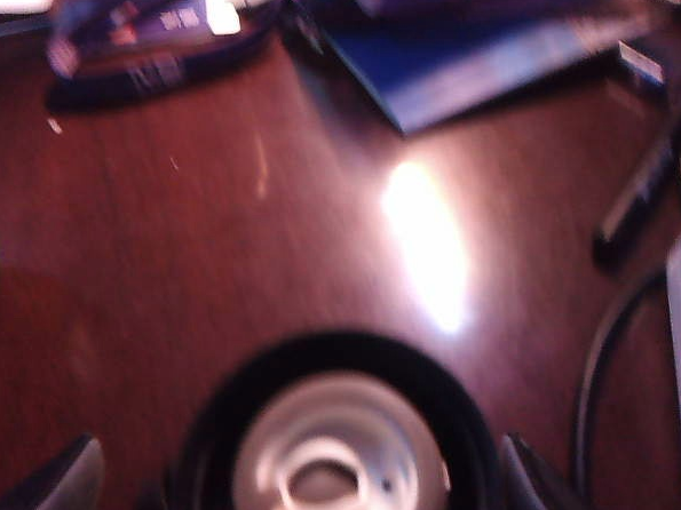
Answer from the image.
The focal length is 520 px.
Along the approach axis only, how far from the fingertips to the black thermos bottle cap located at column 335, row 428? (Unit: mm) 8 mm
